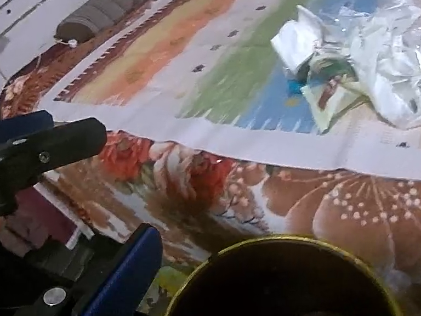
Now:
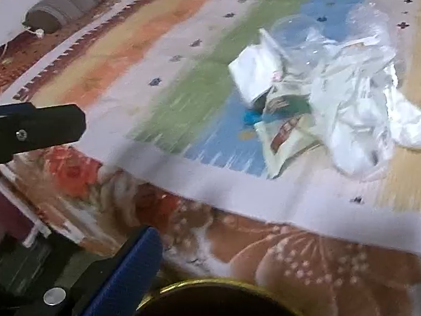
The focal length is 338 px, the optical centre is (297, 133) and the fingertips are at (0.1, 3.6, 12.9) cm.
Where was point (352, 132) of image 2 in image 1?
[391, 83]
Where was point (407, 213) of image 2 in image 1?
out of view
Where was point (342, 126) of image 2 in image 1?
[382, 78]
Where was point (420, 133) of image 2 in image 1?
out of view
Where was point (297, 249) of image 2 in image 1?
[352, 192]
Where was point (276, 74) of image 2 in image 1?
[316, 42]
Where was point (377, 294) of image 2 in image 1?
out of view
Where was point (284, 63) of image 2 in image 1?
[322, 32]
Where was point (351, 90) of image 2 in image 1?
[387, 44]
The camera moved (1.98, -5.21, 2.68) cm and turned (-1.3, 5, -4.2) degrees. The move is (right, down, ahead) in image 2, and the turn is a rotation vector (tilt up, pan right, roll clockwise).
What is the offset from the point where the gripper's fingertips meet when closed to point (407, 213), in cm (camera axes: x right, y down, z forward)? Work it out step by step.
Match in image 1: out of view, so can't triangulate
Estimated depth ≈ 29.1 cm
Right of the camera ≈ 10.1 cm
Down from the camera ≈ 7.3 cm
From the fingertips = (right, down, depth) − fingertips = (10.1, 7.3, 29.1) − (0.1, 3.6, 12.9) = (10.0, 3.7, 16.2) cm
Would the fingertips close on that exact spot? no
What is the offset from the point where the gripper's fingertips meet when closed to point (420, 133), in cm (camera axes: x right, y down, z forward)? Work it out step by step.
Match in image 1: out of view, so can't triangulate
Estimated depth ≈ 34.7 cm
Right of the camera ≈ 13.2 cm
Down from the camera ≈ 0.0 cm
From the fingertips = (right, down, depth) − fingertips = (13.2, 0.0, 34.7) − (0.1, 3.6, 12.9) = (13.1, -3.6, 21.8) cm
Would the fingertips close on that exact spot? no
